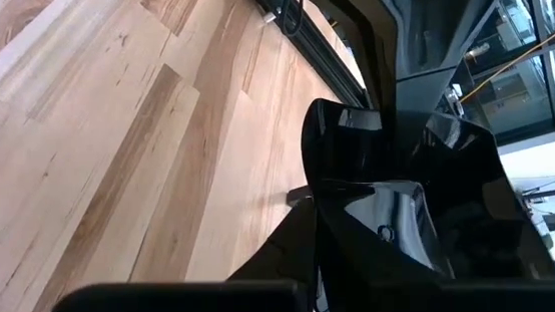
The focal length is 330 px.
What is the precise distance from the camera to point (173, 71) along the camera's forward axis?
0.31 meters

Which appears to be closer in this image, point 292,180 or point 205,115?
point 205,115

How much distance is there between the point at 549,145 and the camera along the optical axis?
3.11m

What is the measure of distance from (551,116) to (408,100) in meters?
3.93

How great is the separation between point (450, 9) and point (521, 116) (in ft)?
12.70

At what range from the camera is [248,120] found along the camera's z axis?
1.251 ft

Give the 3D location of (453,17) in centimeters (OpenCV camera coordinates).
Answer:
(6.3, -5.0, 11.5)

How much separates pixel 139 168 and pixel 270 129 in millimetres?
186

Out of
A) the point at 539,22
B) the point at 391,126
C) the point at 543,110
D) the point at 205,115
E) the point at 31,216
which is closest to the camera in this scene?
the point at 391,126

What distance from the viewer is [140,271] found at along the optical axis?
234 mm

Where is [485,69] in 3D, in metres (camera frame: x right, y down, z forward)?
(1.981, -0.822, 3.037)

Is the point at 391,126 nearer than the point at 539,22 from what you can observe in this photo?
Yes

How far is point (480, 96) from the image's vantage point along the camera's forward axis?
3.19 m

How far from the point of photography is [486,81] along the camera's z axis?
3.08 meters

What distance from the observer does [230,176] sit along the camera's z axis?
1.087 feet

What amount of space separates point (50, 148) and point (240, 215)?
0.17 meters

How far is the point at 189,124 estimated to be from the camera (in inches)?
12.22

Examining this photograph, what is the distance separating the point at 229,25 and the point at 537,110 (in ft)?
12.24

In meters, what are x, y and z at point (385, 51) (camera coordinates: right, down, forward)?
(0.041, -0.039, 0.122)

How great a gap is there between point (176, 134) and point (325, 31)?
43.6 centimetres

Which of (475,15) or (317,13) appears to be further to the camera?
(317,13)

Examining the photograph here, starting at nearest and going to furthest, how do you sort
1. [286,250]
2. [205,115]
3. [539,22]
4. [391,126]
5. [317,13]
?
[286,250]
[391,126]
[205,115]
[317,13]
[539,22]

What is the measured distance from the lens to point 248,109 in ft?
1.27
